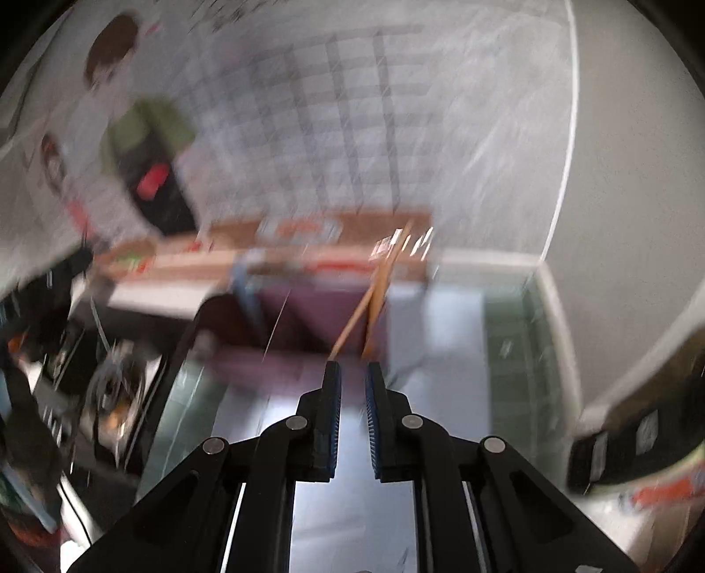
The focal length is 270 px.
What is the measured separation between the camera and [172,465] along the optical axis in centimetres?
22.9

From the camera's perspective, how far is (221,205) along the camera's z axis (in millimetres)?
323

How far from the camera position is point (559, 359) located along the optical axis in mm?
202

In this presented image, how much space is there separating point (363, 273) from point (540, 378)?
0.247 m

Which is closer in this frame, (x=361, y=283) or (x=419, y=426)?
(x=419, y=426)

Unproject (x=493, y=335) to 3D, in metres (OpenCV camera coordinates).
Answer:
(0.167, 0.042, 0.286)

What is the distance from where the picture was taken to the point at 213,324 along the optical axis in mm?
251

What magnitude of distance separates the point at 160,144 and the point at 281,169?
0.624ft

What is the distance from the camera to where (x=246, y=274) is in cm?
25.3

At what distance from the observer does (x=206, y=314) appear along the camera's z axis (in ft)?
0.823

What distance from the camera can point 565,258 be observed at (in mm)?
221

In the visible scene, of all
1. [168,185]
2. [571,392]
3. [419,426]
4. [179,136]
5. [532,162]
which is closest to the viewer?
[419,426]

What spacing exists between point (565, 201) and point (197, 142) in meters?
0.425

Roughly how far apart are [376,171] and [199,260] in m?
0.331

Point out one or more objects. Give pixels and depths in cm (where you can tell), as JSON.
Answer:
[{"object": "mauve holder", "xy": [308, 318], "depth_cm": 26.4}, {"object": "dark utensil", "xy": [247, 290], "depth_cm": 25.5}, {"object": "green patterned mat", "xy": [515, 352], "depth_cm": 26.2}, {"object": "chopsticks", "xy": [375, 282], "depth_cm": 22.1}, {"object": "dark box", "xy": [625, 440]}]

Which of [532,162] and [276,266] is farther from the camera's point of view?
[276,266]

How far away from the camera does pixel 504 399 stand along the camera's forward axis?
234 mm

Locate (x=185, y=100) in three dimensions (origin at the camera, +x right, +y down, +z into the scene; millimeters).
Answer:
(-191, -230, 206)
